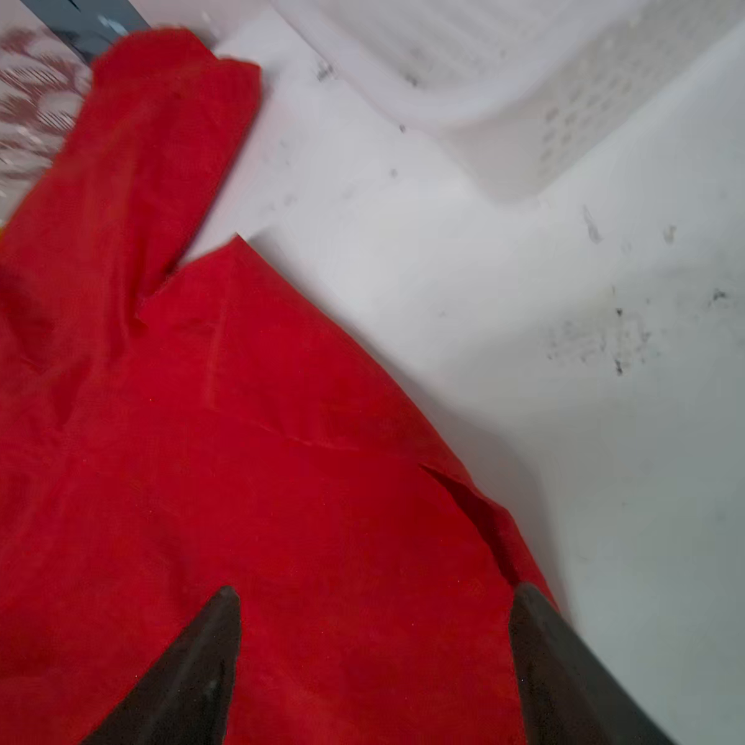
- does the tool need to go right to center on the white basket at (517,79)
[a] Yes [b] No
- a
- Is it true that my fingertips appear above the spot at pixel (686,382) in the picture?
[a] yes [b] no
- b
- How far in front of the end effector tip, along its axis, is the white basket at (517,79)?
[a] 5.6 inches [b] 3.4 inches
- b
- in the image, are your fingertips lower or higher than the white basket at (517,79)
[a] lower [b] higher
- a
